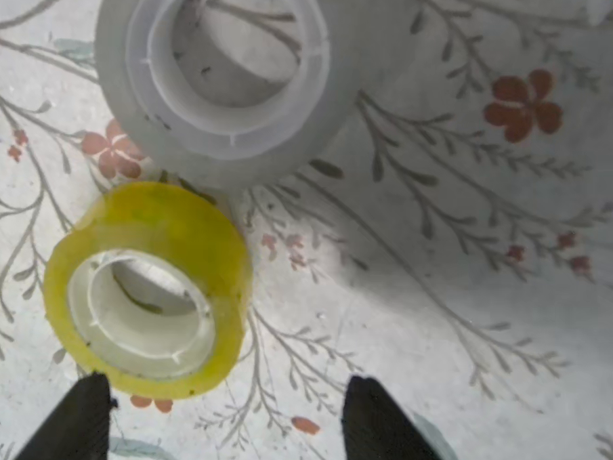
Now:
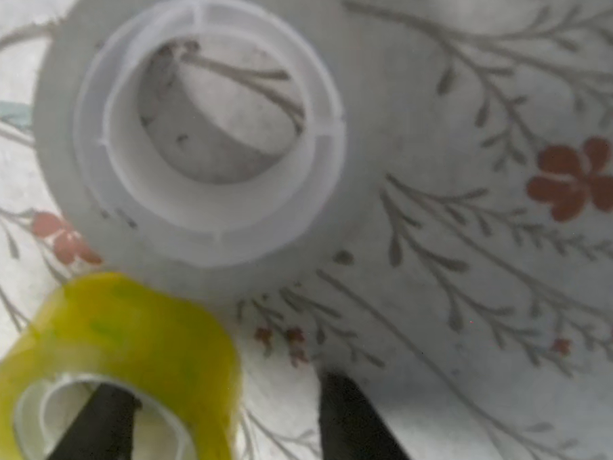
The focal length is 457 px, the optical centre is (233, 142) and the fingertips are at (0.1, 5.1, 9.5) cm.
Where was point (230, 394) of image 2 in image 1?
[242, 281]
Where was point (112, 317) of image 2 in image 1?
[146, 210]
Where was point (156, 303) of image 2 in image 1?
[181, 201]
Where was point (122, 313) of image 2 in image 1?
[155, 207]
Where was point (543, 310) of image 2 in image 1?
[500, 220]
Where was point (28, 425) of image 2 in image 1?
[78, 298]
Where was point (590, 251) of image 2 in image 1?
[538, 167]
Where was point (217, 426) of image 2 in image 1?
[232, 299]
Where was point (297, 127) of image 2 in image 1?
[297, 60]
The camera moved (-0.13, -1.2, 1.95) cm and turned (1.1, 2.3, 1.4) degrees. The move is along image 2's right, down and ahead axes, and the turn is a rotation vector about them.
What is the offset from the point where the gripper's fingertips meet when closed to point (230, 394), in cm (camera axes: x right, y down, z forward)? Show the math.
Match in image 1: (242, 281)
Lens distortion: small
Without the rotation = (242, 281) rotated by (-1.1, -2.3, -1.4) degrees = (227, 291)
Disparity in y = 291 - 394 = -103 px
Pixels from centre = 291 - 142 = 149 px
Depth = (focal length * move down - pixels from centre * move ahead) / disparity = (457 * (-1.2) - 149 * 1.95) / (-103) = (-548.4 - 290.55) / (-103) = -838.95 / (-103) = 8.1 cm
Right of the camera ~ 0.0 cm
Down from the camera ~ 4.2 cm
Offset = (right, down, depth) - fingertips = (0.0, 4.2, 8.1) - (0.1, 5.1, 9.5) = (-0.1, -0.9, -1.4) cm
Is that point where the fingertips would close? maybe
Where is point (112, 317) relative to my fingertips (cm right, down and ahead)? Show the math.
Match in image 1: (146, 210)
Lens distortion: small
Without the rotation = (146, 210) rotated by (-1.1, -2.3, -1.4) degrees = (128, 222)
Disparity in y = 222 - 317 = -95 px
Pixels from centre = 222 - 142 = 80 px
Depth = (focal length * move down - pixels from centre * move ahead) / disparity = (457 * (-1.2) - 80 * 1.95) / (-95) = (-548.4 - 156) / (-95) = -704.4 / (-95) = 7.4 cm
Right of the camera = (x - centre x) * depth / focal length = (112 - 233) * 7.4 / 457 = -2.0 cm
Down from the camera = (y - centre y) * depth / focal length = (317 - 142) * 7.4 / 457 = 2.8 cm
Offset = (right, down, depth) - fingertips = (-2.0, 2.8, 7.4) - (0.1, 5.1, 9.5) = (-2.1, -2.3, -2.1) cm
Is that point where the fingertips would close? no
